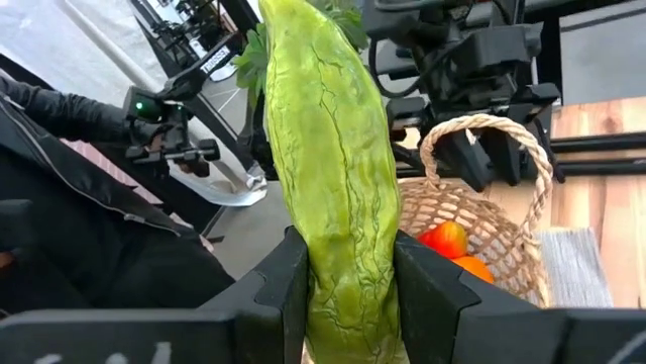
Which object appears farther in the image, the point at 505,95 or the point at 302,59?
the point at 505,95

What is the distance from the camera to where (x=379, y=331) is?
0.089m

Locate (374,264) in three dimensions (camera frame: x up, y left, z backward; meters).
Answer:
(-0.022, -0.014, -0.088)

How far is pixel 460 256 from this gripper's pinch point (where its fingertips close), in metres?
0.391

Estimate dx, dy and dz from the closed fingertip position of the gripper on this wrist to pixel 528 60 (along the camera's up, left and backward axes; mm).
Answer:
(126, -169, -173)

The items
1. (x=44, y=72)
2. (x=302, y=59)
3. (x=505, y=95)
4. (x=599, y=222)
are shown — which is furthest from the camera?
(x=44, y=72)

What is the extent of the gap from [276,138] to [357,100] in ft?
0.083

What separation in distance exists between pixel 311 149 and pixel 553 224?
0.554 metres

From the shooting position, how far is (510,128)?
29.7cm

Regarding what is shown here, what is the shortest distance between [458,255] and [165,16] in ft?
12.463

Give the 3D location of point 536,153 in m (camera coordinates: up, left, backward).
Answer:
(0.028, -0.195, -0.294)

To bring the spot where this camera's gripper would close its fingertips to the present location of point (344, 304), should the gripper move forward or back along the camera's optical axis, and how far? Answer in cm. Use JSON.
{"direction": "back", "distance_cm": 2.2}

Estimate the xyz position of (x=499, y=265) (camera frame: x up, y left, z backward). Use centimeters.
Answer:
(-10.9, -23.7, -43.3)

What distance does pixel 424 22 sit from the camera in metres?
0.314

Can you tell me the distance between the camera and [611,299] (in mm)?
405

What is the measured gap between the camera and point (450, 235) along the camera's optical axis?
1.454ft

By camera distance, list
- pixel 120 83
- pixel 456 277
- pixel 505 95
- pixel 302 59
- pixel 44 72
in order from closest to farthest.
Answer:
pixel 456 277 < pixel 302 59 < pixel 505 95 < pixel 44 72 < pixel 120 83

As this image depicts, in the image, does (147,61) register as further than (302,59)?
Yes

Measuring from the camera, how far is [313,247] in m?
0.089

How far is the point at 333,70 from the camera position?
8.9cm

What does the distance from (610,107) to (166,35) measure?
366.0 cm

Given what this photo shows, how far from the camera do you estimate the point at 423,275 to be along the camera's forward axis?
74mm

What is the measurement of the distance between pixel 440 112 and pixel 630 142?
427mm

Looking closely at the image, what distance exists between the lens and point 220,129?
219.6 cm

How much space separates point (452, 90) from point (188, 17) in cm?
380.2

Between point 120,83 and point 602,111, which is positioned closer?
point 602,111

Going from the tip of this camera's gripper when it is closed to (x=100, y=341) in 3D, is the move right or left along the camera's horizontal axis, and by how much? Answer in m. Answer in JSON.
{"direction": "left", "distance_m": 0.035}
